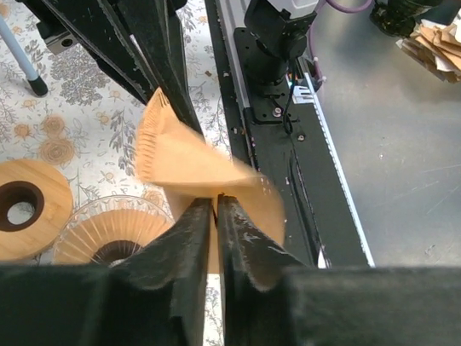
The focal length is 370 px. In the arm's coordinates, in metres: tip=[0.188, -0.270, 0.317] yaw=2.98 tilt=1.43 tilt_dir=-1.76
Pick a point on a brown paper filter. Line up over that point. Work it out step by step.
Brown paper filter: pixel (180, 164)
Where the gripper would land: (212, 204)
Error right in the image ≈ -0.015 m
Error up in the image ≈ 0.009 m
Image right, in the arm's axes = (cos(yaw), sin(yaw)) = (cos(2.98), sin(2.98)) = (-0.987, 0.161)
Image up, in the arm's axes = (-sin(yaw), cos(yaw)) = (-0.161, -0.987)
Move = error right × image right + error up × image up = -0.015 × (-0.987, 0.161) + 0.009 × (-0.161, -0.987) = (0.013, -0.011) m
Goal = tip + move = (0.188, -0.270) + (0.013, -0.011) = (0.201, -0.281) m
Distance to move = √(0.013² + (-0.011)²) = 0.017 m
Lined up before moving (within 0.02 m)? 0.017 < 0.02, so yes
